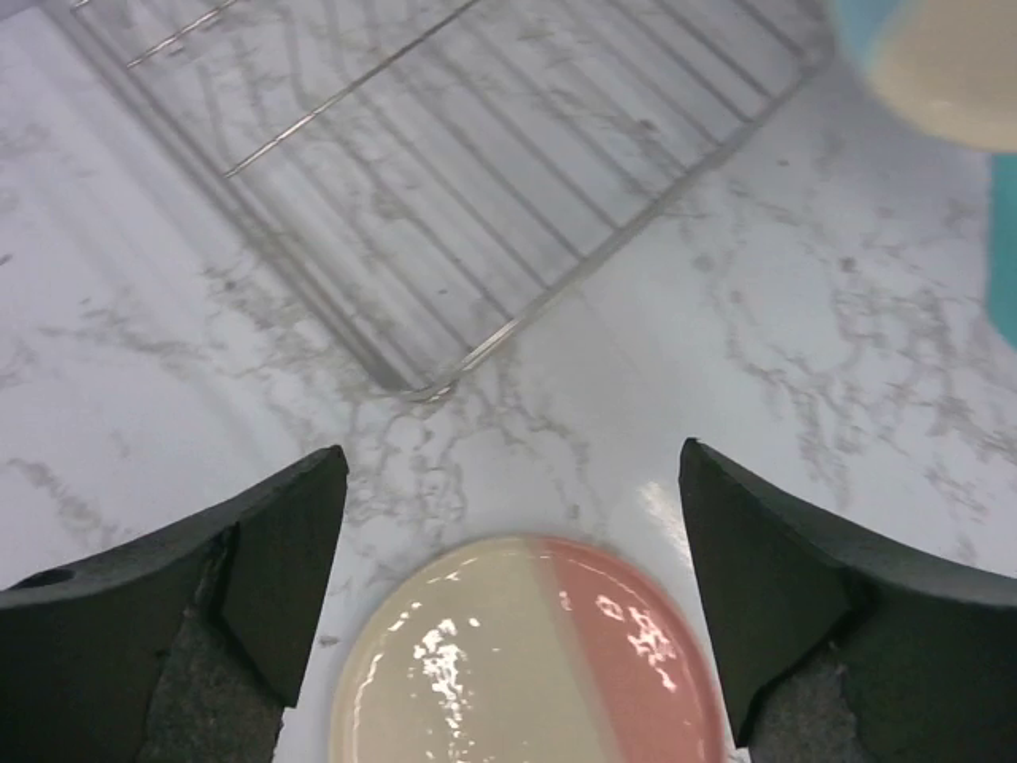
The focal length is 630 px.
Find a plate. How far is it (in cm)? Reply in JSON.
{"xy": [525, 650], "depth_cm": 34.6}
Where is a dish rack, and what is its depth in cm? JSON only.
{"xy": [433, 162], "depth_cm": 41.9}
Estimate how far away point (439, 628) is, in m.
0.35
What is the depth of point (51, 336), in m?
0.38
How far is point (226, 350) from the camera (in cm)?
38.5
